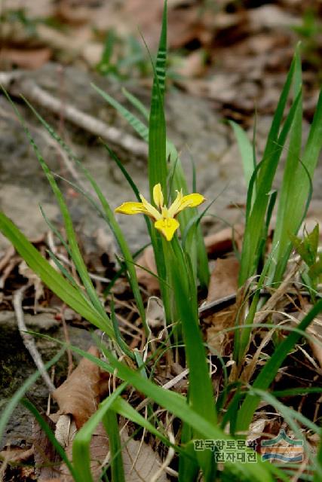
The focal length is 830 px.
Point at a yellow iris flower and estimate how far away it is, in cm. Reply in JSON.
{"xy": [162, 210], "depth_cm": 27.2}
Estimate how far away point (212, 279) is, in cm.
33.8
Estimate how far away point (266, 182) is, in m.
0.297
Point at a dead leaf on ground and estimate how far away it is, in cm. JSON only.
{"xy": [217, 292], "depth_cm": 33.3}
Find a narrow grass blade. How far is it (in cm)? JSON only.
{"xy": [175, 407], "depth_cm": 24.1}
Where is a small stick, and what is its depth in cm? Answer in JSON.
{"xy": [29, 338], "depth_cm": 32.9}
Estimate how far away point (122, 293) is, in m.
0.363
